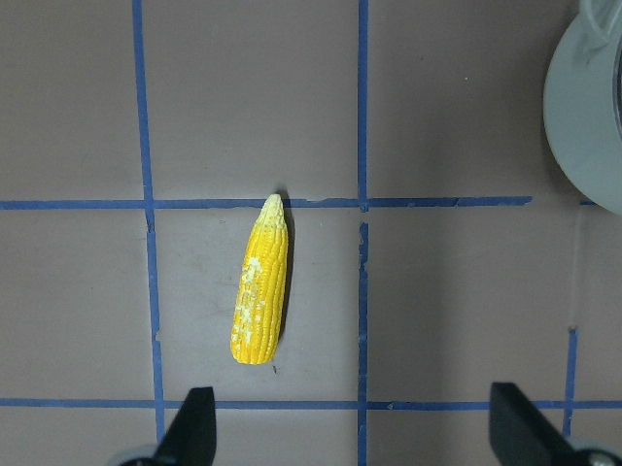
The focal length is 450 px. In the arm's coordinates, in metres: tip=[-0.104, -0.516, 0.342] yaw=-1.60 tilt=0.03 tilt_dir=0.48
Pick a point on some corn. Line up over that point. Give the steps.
Corn: pixel (256, 329)
Where the gripper would land: (332, 259)
Offset right in the picture ≈ -0.081 m
Offset up in the picture ≈ -0.067 m
Picture right, in the arm's axes = (cos(yaw), sin(yaw)) = (cos(-1.60), sin(-1.60)) = (-0.029, -1.000)
Picture up, in the arm's axes = (-sin(yaw), cos(yaw)) = (1.000, -0.029)
Move = offset right * picture right + offset up * picture up = -0.081 * (-0.029, -1.000) + (-0.067) * (1.000, -0.029) = (-0.065, 0.083) m
New position = tip + move = (-0.104, -0.516) + (-0.065, 0.083) = (-0.169, -0.433) m
Length of the move = sqrt((-0.065)^2 + 0.083^2) = 0.105 m
Already lined up (within 0.02 m)? 0.105 >= 0.02, so no
